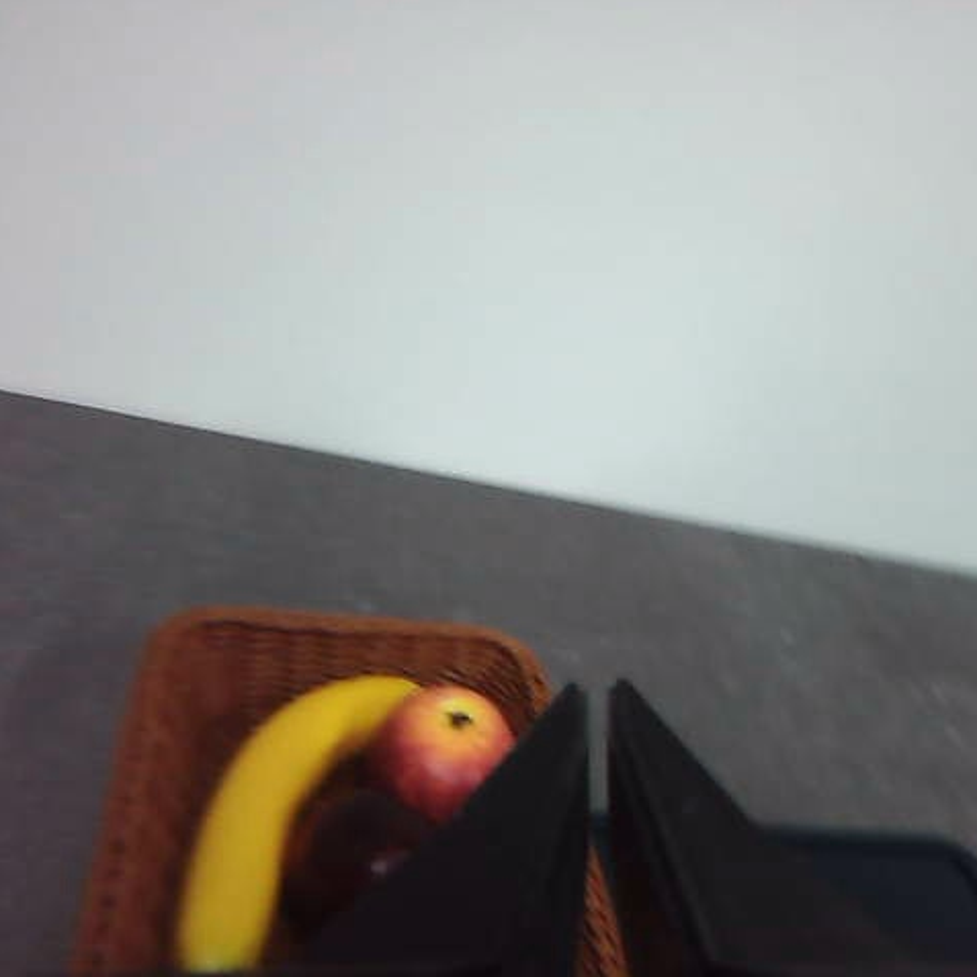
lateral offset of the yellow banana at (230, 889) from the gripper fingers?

I'd say 14.1 cm left.

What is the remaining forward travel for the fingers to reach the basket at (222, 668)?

About 29.9 cm along the axis.

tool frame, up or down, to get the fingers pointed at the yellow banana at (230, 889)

Move down.

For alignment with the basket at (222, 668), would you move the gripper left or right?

Going by the photo, left.

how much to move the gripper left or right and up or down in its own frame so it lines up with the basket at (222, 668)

Move the gripper 18.9 cm left and 17.7 cm down.

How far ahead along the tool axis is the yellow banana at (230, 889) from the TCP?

The yellow banana at (230, 889) is 17.4 cm ahead.

